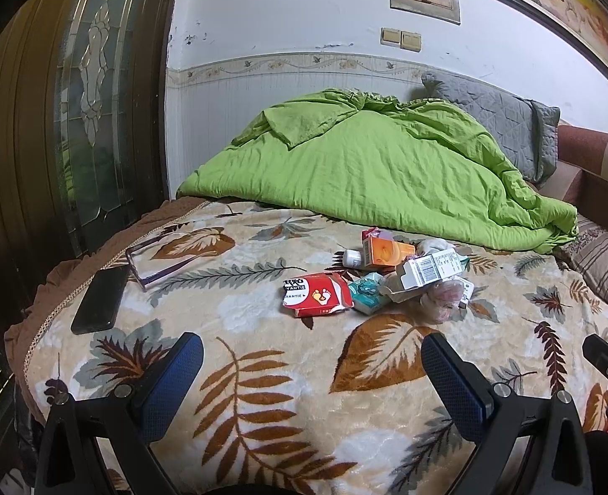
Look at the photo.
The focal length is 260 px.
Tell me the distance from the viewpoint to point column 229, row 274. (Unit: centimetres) 39.3cm
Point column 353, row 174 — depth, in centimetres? 65.4cm
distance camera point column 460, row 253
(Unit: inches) 20.1in
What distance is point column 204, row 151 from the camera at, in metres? 1.089m
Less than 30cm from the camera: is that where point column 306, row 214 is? no
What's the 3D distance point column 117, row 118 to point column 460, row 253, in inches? 47.2in
